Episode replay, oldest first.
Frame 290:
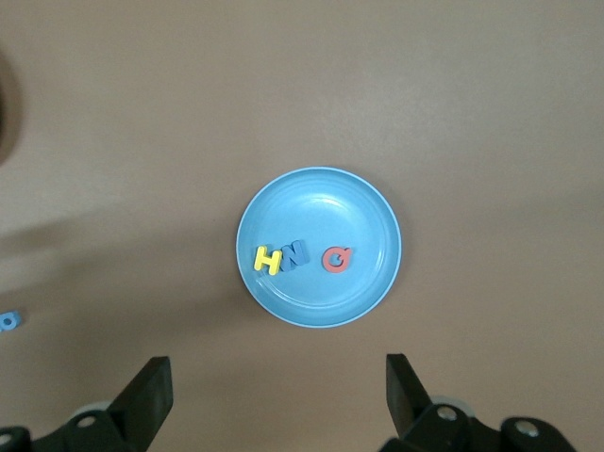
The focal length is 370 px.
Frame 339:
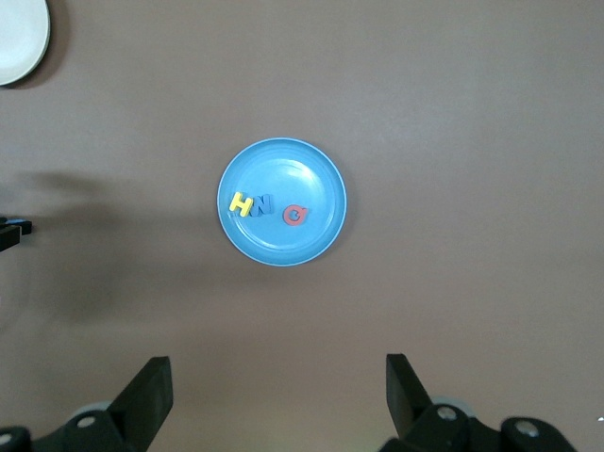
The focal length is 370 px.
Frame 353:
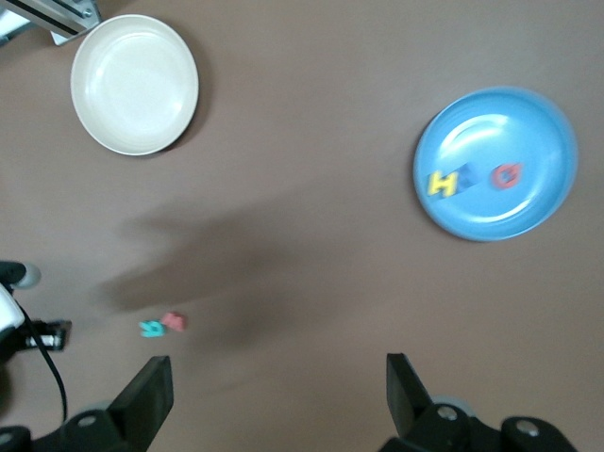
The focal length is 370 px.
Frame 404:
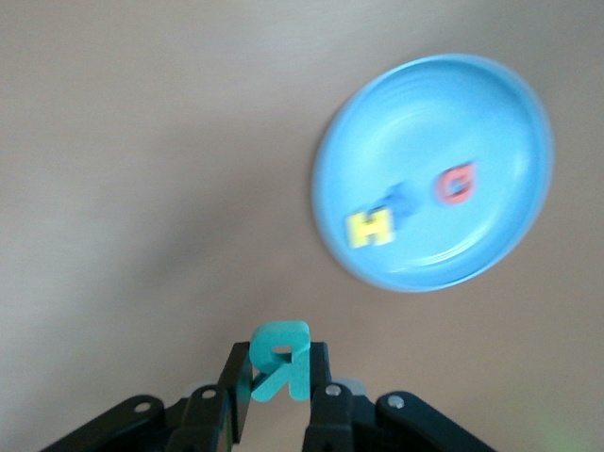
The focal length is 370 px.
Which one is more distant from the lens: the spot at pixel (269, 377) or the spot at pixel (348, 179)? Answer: the spot at pixel (348, 179)
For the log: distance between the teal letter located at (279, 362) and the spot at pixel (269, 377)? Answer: 8 millimeters
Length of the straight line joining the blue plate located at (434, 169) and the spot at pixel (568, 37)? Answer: 150 millimeters
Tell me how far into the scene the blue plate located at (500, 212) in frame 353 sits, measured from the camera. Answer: 498 millimeters
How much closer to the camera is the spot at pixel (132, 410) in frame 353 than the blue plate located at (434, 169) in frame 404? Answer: 204 millimeters
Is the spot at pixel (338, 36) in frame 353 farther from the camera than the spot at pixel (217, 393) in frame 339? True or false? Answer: false
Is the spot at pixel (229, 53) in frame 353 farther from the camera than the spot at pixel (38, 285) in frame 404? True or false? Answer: true
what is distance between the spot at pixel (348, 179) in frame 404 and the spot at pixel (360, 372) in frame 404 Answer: 214 millimeters
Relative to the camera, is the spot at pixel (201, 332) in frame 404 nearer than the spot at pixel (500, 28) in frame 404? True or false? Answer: false
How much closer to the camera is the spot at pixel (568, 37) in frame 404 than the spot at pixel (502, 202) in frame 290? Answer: 149 millimeters
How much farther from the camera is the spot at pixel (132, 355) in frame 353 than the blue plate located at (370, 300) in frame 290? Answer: 164 millimeters
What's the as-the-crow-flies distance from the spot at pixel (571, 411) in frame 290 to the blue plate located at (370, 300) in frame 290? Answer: 318 millimeters
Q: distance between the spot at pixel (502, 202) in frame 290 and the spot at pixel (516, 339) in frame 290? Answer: 183 millimeters
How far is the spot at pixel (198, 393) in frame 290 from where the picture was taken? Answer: 503 millimeters
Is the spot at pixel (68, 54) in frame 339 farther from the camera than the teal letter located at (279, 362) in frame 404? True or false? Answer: true
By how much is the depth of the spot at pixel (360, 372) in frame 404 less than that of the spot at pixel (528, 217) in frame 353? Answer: 97 millimeters
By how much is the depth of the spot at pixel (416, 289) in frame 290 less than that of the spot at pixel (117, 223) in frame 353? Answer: 120 millimeters
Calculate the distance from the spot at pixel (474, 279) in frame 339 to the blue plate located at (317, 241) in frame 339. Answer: 264 millimeters
